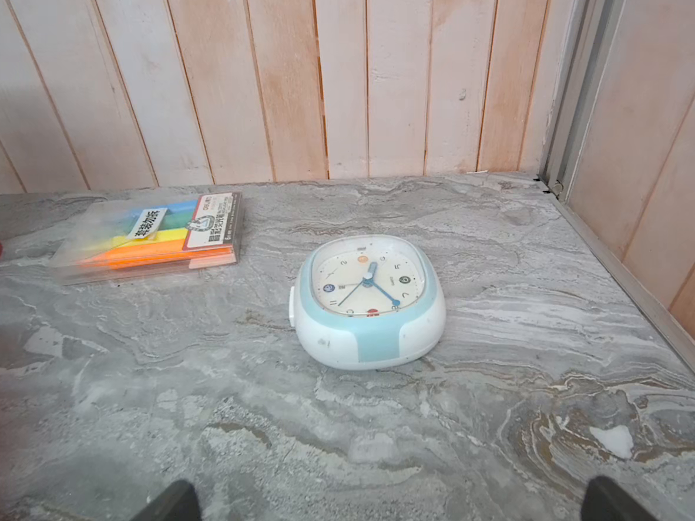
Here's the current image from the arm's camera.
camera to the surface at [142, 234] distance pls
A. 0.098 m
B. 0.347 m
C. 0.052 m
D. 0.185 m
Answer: B
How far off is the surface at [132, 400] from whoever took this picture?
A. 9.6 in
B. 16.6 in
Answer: A
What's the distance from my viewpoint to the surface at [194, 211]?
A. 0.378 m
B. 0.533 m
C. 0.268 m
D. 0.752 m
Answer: A
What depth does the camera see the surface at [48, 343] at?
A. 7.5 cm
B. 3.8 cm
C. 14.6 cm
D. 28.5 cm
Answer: D
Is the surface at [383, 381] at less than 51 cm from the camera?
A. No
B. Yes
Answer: B
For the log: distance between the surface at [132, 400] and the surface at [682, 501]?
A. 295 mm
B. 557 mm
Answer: A
